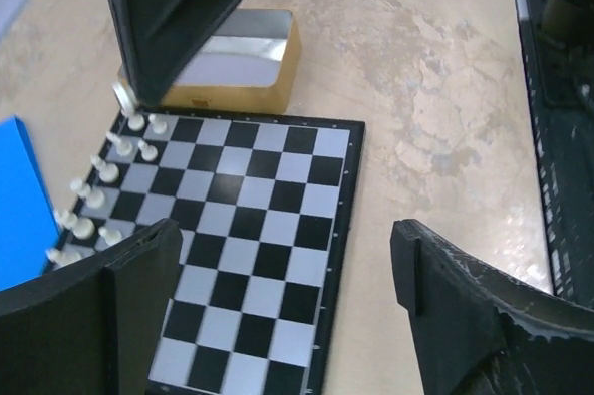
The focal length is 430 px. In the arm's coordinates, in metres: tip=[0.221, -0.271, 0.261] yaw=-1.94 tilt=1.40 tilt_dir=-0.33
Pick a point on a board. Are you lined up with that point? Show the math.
Board: at (255, 213)
Spot straight below the gripper: (356, 346)
Offset right in the image ≈ -0.087 m
Offset up in the image ≈ 0.116 m
Image right, in the arm's axes = (cos(yaw), sin(yaw)) = (cos(-1.94), sin(-1.94)) = (-0.361, -0.933)
Image up, in the arm's axes = (-sin(yaw), cos(yaw)) = (0.933, -0.361)
Move = offset right × image right + offset up × image up = -0.087 × (-0.361, -0.933) + 0.116 × (0.933, -0.361) = (0.140, 0.039) m
Goal = tip + move = (0.221, -0.271) + (0.140, 0.039) = (0.361, -0.232) m
Length of the move = √(0.140² + 0.039²) = 0.145 m
Lined up (within 0.02 m)? 0.145 ≥ 0.02, so no
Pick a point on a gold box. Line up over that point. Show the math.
Gold box: at (235, 64)
Spot straight below the gripper: (356, 346)
Offset right in the image ≈ -0.129 m
Offset up in the image ≈ 0.320 m
Image right, in the arm's axes = (cos(yaw), sin(yaw)) = (cos(-1.94), sin(-1.94)) = (-0.361, -0.933)
Image up, in the arm's axes = (-sin(yaw), cos(yaw)) = (0.933, -0.361)
Move = offset right × image right + offset up × image up = -0.129 × (-0.361, -0.933) + 0.320 × (0.933, -0.361) = (0.345, 0.005) m
Goal = tip + move = (0.221, -0.271) + (0.345, 0.005) = (0.566, -0.266) m
Length of the move = √(0.345² + 0.005²) = 0.345 m
Already lined up (within 0.02 m)? 0.345 ≥ 0.02, so no
